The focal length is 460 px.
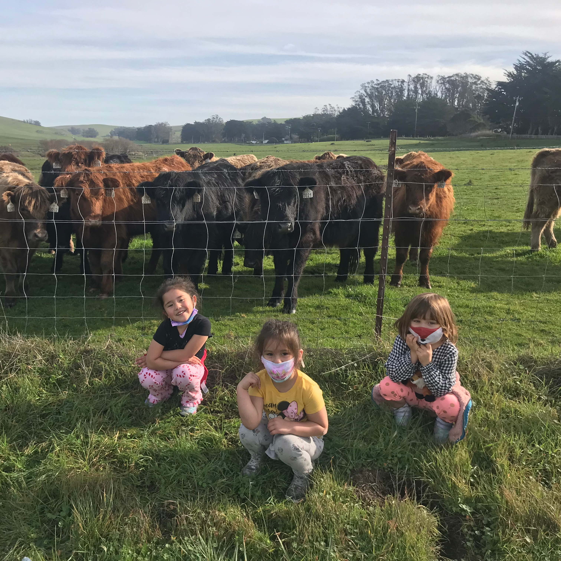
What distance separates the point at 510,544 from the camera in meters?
2.48

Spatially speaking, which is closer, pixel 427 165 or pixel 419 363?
pixel 419 363

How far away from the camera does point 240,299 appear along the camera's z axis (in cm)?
730

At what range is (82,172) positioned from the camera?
7422mm

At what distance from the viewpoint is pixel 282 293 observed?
6.99m

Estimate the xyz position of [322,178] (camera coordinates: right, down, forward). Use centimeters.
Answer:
(68, -167, 749)

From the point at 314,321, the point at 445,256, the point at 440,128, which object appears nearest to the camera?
the point at 314,321

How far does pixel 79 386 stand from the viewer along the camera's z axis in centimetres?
401

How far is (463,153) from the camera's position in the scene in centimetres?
3444

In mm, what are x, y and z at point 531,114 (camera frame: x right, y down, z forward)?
(27451, -18128, 50375)

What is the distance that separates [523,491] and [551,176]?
8.97 meters

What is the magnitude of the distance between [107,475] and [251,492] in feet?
3.11

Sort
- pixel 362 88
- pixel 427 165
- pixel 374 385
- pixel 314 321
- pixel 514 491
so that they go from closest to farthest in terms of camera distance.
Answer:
1. pixel 514 491
2. pixel 374 385
3. pixel 314 321
4. pixel 427 165
5. pixel 362 88

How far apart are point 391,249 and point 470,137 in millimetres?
49470

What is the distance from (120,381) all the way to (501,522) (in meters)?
3.08

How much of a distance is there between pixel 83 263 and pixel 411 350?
669 cm

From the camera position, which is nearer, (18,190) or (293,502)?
(293,502)

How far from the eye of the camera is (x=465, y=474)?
9.66 ft

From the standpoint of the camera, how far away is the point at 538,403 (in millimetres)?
3617

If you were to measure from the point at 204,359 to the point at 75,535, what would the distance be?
162 centimetres

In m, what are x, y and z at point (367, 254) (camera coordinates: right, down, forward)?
(1.58, -0.46, 8.36)

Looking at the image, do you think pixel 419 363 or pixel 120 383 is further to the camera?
pixel 120 383

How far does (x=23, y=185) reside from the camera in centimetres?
715
